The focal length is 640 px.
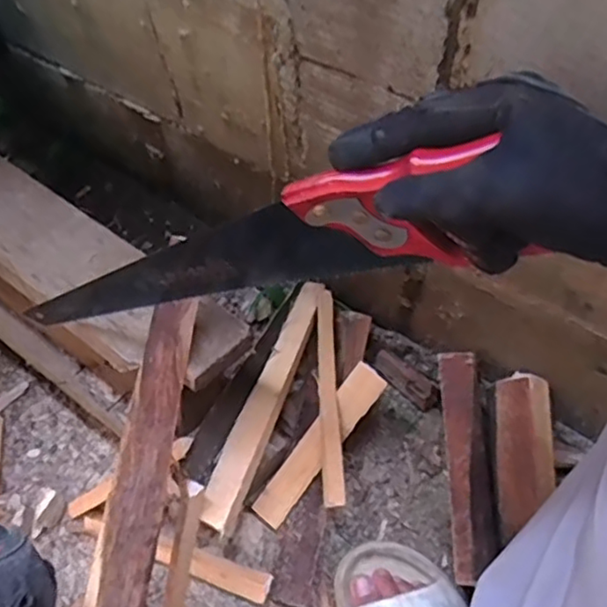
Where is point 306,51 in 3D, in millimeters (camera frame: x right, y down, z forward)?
(3, -210, 532)

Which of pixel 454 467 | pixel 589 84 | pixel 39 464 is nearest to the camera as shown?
pixel 589 84

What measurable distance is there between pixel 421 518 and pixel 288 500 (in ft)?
0.493

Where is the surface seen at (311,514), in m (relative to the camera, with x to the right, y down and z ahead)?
(0.009, 0.231, 0.698)

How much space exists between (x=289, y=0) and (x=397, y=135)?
221mm

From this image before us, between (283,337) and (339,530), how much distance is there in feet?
0.753

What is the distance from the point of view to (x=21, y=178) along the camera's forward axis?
0.725m

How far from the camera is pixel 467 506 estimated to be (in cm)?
64.7

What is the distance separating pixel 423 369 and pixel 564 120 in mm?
524

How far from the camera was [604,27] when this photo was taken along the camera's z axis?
37.2cm

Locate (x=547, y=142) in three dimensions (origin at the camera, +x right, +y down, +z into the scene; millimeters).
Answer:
(117, -77, 305)

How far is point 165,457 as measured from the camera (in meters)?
0.553

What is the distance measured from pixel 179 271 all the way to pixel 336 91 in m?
0.206

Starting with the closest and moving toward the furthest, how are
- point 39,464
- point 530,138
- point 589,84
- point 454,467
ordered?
point 530,138 → point 589,84 → point 454,467 → point 39,464

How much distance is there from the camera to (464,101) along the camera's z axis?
33.0 cm

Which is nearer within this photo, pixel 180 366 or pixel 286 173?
pixel 180 366

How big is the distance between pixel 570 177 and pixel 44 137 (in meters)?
0.894

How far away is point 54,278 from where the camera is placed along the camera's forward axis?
0.631 meters

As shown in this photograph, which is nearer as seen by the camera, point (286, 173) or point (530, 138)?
point (530, 138)

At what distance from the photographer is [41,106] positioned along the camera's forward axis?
0.953 meters

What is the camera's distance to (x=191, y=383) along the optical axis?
0.573m

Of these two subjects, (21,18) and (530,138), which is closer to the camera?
(530,138)

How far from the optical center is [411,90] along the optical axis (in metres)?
0.492
